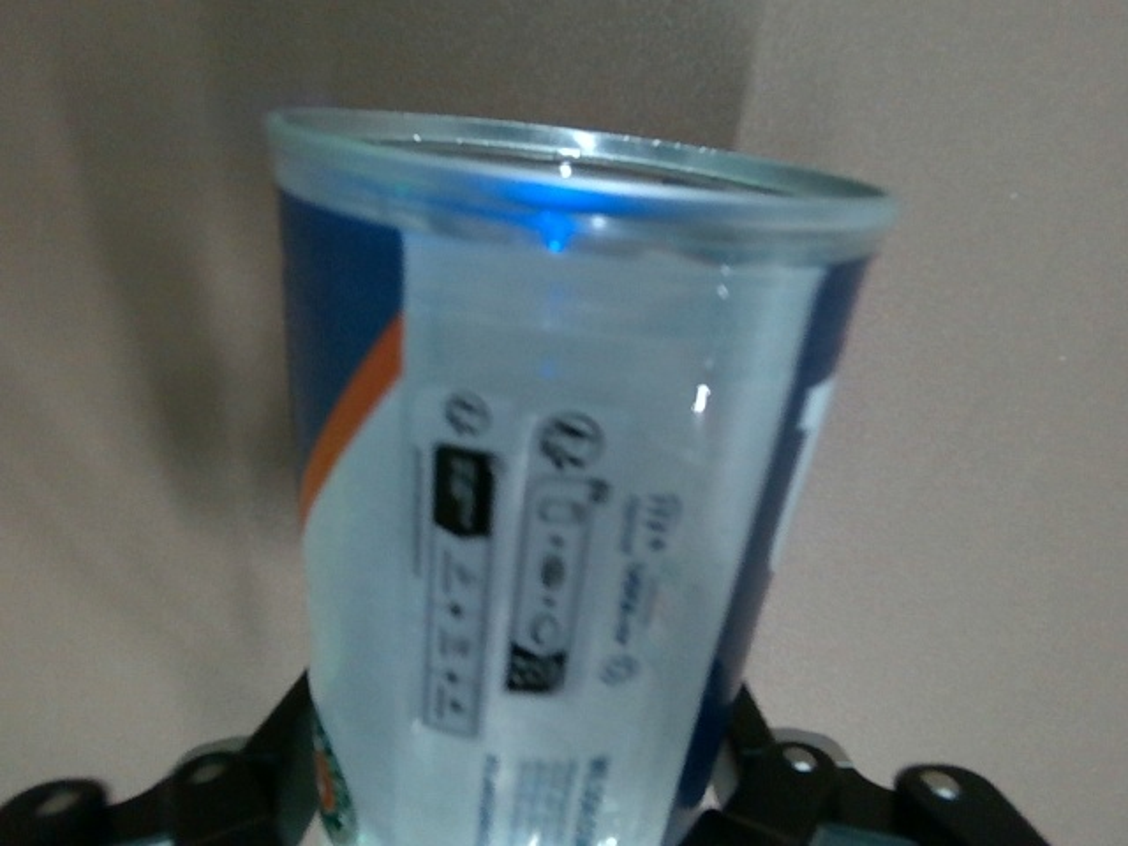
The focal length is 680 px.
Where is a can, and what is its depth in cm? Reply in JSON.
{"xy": [566, 339], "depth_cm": 7.8}
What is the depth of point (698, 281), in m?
0.079
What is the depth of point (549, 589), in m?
0.088
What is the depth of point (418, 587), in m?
0.090
